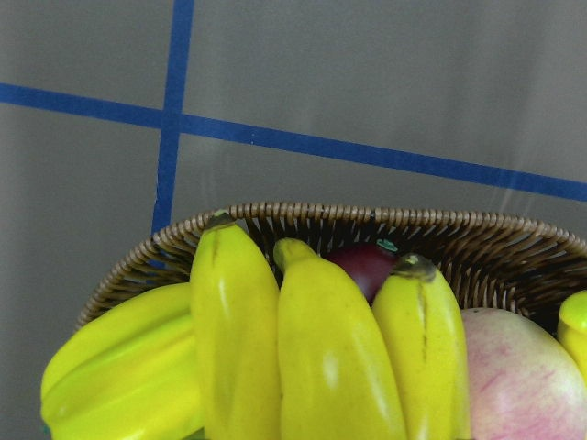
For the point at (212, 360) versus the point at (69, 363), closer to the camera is the point at (212, 360).
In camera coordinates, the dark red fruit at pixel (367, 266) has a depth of 7 inches.
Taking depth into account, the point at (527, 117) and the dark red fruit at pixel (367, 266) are 5 inches apart.
